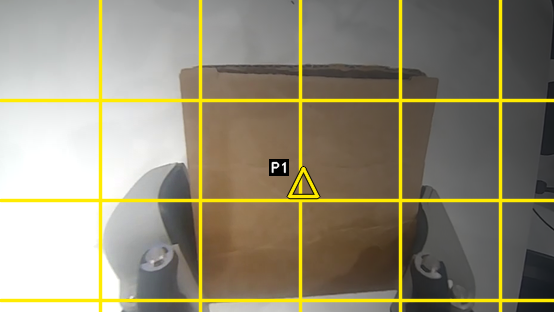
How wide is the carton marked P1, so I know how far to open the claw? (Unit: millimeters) Looks like 77 millimetres.
